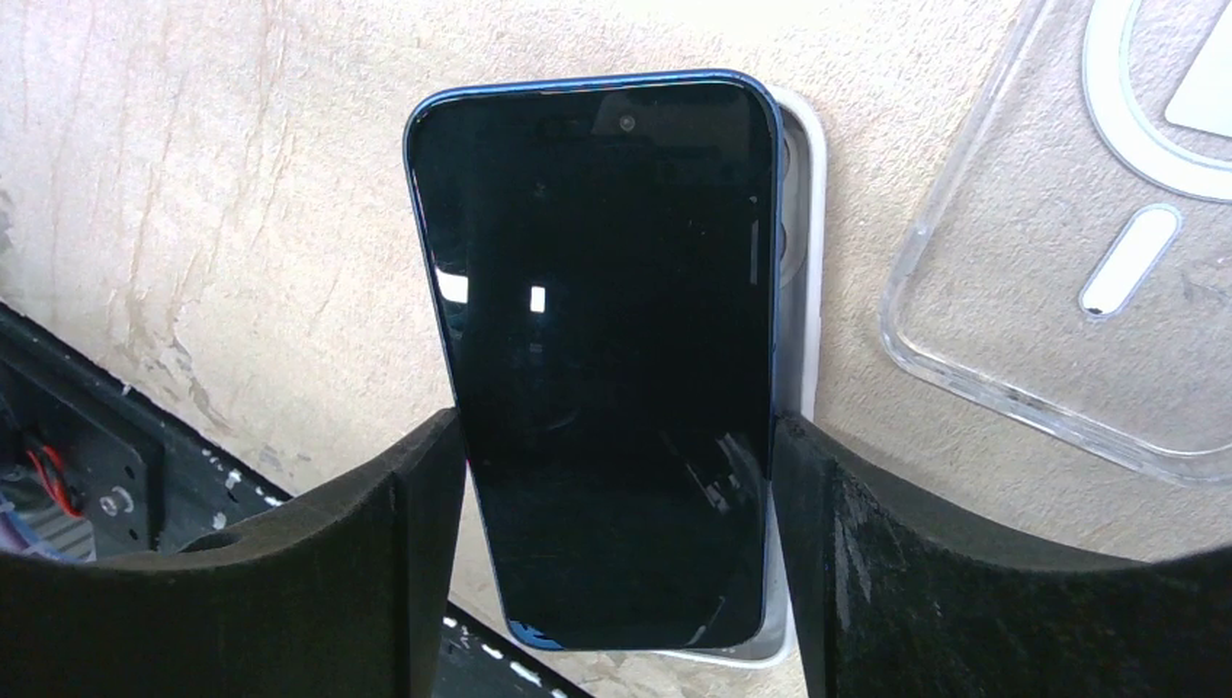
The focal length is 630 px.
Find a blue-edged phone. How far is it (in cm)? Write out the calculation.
Location: (612, 349)
Opposite edges: (448, 369), (817, 369)
Apparent size = 817 - 448 = 369 px
Physical size ≈ 8.4 cm
Distance from the camera = focal length × physical size / apparent size = 630 × 8.4 / 369 = 14.3 cm
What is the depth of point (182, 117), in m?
0.201
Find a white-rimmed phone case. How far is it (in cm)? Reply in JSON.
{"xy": [804, 262], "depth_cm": 14.0}
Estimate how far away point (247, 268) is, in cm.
21.4
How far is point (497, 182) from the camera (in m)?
0.121
